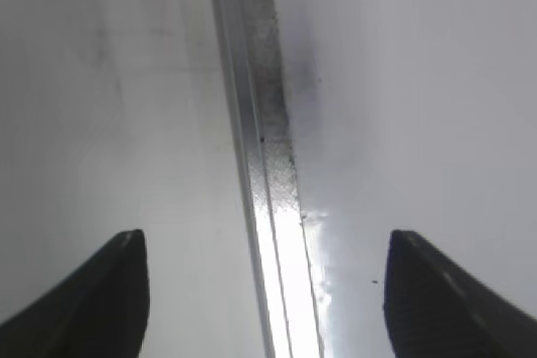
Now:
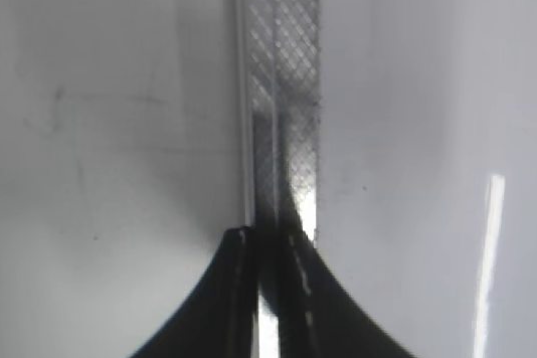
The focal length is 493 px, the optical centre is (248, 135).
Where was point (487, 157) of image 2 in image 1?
[412, 63]
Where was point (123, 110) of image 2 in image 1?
[144, 46]
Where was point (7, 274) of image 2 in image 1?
[73, 171]
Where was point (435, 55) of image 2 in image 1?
out of view
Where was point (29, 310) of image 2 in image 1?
[89, 199]
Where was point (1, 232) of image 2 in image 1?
[68, 140]
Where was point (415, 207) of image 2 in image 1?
[363, 106]
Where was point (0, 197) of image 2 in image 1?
[67, 114]
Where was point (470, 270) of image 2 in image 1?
[415, 156]
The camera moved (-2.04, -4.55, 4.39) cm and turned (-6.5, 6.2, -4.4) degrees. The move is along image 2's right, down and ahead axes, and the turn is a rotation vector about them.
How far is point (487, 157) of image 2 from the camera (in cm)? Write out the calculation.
In image 1: (412, 63)
Lens distortion: small
With the camera's turn undone = (412, 63) rotated by (6.5, -6.2, 4.4) degrees = (365, 19)
Disparity in y = 19 - 157 = -138 px
Pixels from centre = 19 - 135 = -116 px
Depth = (focal length * move down - pixels from centre * move ahead) / disparity = (493 * (-4.55) - (-116) * 4.39) / (-138) = (-2243.15 - (-509.24)) / (-138) = -1733.91 / (-138) = 12.6 cm
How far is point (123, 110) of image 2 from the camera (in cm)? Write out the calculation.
In image 1: (144, 46)
Lens distortion: small
With the camera's turn undone = (144, 46) rotated by (6.5, -6.2, 4.4) degrees = (93, -27)
Disparity in y = -27 - 110 = -137 px
Pixels from centre = -27 - 135 = -162 px
Depth = (focal length * move down - pixels from centre * move ahead) / disparity = (493 * (-4.55) - (-162) * 4.39) / (-137) = (-2243.15 - (-711.18)) / (-137) = -1531.97 / (-137) = 11.2 cm
